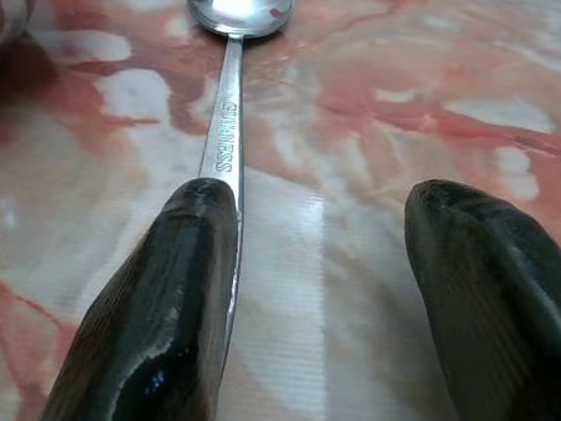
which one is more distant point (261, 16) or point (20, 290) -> Point (261, 16).
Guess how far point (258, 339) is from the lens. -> 3.8 inches.
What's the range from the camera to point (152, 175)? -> 4.9 inches.
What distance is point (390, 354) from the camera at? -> 3.9 inches.
